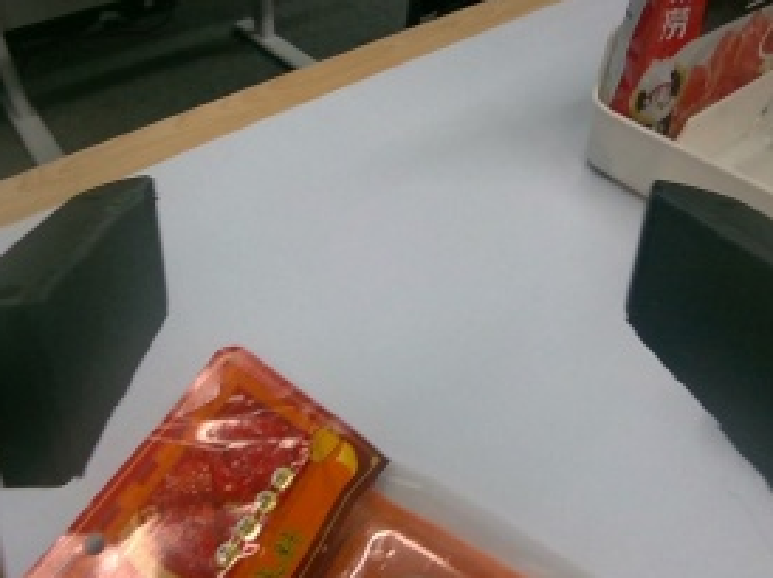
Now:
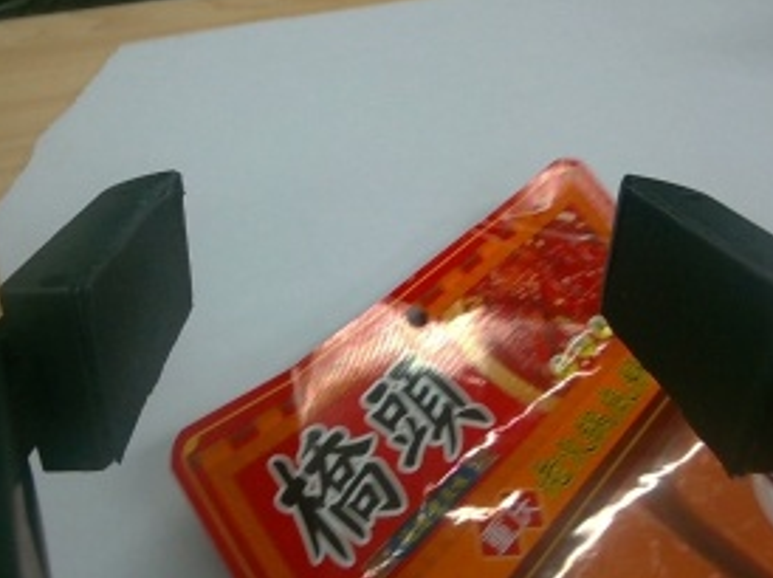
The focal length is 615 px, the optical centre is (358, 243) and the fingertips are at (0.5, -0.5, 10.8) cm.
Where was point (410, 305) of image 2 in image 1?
[87, 535]
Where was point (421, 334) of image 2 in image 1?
[98, 560]
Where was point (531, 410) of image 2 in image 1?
out of view
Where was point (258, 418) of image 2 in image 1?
out of view
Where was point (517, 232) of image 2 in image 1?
[190, 427]
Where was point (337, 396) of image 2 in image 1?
out of view
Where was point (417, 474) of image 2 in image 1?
out of view
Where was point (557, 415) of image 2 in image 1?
out of view
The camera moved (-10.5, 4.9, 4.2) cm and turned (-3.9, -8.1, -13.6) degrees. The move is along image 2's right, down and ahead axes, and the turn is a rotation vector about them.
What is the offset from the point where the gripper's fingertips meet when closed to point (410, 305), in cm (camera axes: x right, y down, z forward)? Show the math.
In image 1: (87, 535)
Lens distortion: small
With the camera's turn undone = (87, 535) rotated by (3.9, 8.1, 13.6) degrees = (140, 416)
Disparity in x = 140 - 410 = -270 px
Pixels from centre = 140 - 358 = -218 px
Depth = (focal length × move right - pixels from centre × move ahead) / disparity = (615 × (-10.5) - (-218) × 4.2) / (-270) = (-6457.5 - (-915.6)) / (-270) = -5541.9 / (-270) = 20.5 cm
Right of the camera = (x - centre x) × depth / focal length = (410 - 358) × 20.5 / 615 = 1.7 cm
Down from the camera = (y - centre y) × depth / focal length = (305 - 243) × 20.5 / 615 = 2.1 cm
From the fingertips = (right, down, depth) - fingertips = (1.7, 2.1, 20.5) - (0.5, -0.5, 10.8) = (1.2, 2.6, 9.7) cm
Would the fingertips close on that exact spot? no
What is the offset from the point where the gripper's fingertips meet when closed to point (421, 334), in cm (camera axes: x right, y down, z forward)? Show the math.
In image 1: (98, 560)
Lens distortion: small
With the camera's turn undone = (98, 560) rotated by (3.9, 8.1, 13.6) degrees = (144, 440)
Disparity in x = 144 - 421 = -277 px
Pixels from centre = 144 - 358 = -214 px
Depth = (focal length × move right - pixels from centre × move ahead) / disparity = (615 × (-10.5) - (-214) × 4.2) / (-277) = (-6457.5 - (-898.8)) / (-277) = -5558.7 / (-277) = 20.1 cm
Right of the camera = (x - centre x) × depth / focal length = (421 - 358) × 20.1 / 615 = 2.1 cm
Down from the camera = (y - centre y) × depth / focal length = (334 - 243) × 20.1 / 615 = 3.0 cm
From the fingertips = (right, down, depth) - fingertips = (2.1, 3.0, 20.1) - (0.5, -0.5, 10.8) = (1.6, 3.5, 9.3) cm
Would the fingertips close on that exact spot? no
